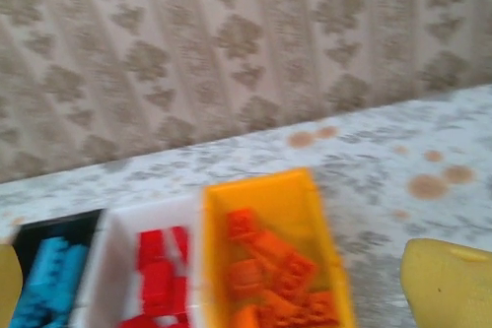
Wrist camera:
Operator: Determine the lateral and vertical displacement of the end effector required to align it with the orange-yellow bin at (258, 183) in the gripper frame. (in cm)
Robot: Right by 5.9 centimeters; down by 17.7 centimeters.
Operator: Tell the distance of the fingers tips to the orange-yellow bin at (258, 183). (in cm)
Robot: 33.8 centimeters.
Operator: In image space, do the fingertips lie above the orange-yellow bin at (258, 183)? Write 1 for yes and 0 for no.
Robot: 0.
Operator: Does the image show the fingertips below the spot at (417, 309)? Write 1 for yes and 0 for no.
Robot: 0.
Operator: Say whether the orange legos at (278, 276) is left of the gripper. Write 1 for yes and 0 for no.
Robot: 0
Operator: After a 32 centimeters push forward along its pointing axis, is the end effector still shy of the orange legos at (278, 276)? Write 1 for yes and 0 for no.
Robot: 0
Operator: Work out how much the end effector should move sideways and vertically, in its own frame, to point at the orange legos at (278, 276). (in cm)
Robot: Right by 6.8 centimeters; down by 21.7 centimeters.
